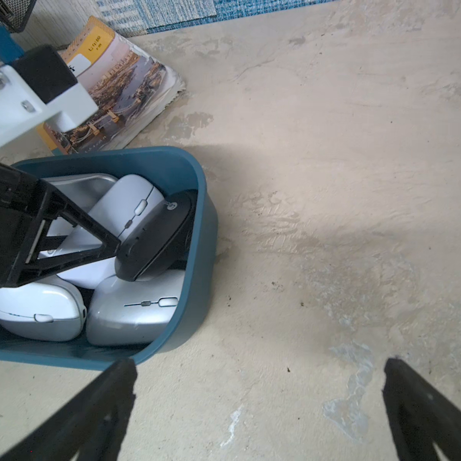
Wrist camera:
the black mouse located at (160, 241) left or right of hand	left
fingertip plane to the white mouse located at (42, 311)	11 cm
left or right the white mouse located at (42, 311)	left
